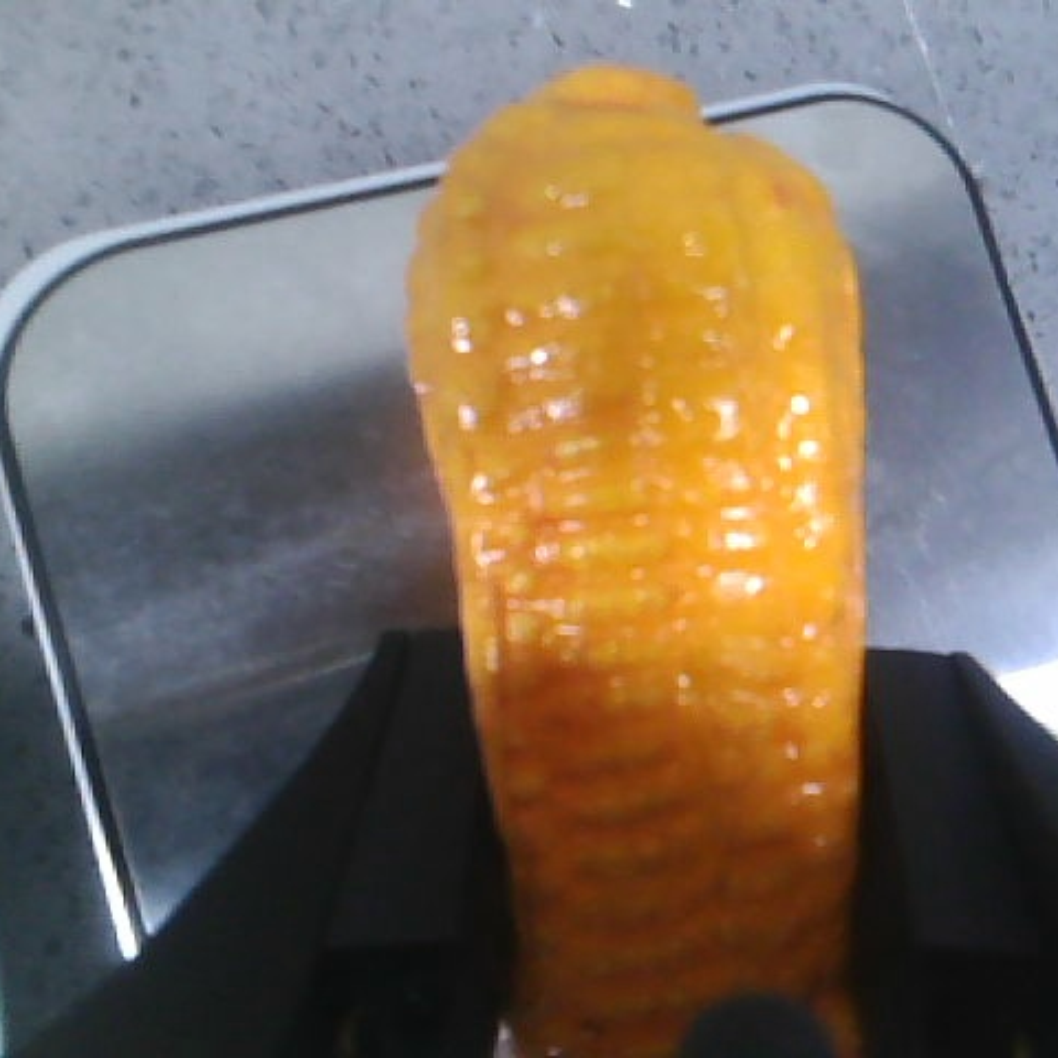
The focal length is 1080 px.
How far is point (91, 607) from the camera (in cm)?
13.3
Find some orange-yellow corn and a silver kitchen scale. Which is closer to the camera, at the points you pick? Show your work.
Orange-yellow corn: pixel (633, 325), depth ≈ 8.7 cm
Silver kitchen scale: pixel (228, 516), depth ≈ 14.0 cm
Compare the depths: 8.7 < 14.0
Answer: orange-yellow corn
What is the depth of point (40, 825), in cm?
15.5
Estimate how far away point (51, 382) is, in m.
0.14
